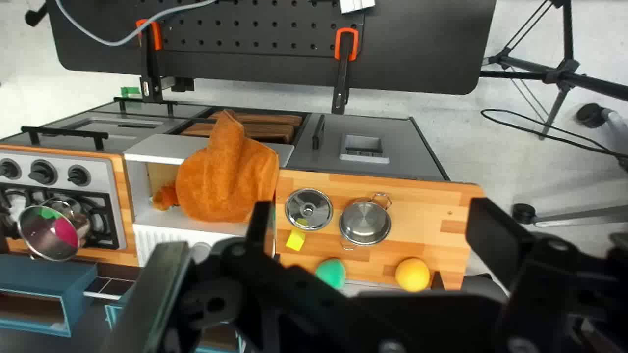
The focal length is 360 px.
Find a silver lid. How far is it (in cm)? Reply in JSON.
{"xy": [315, 218], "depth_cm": 73.9}
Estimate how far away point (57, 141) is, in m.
0.826
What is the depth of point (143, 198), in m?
0.839
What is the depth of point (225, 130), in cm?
69.8
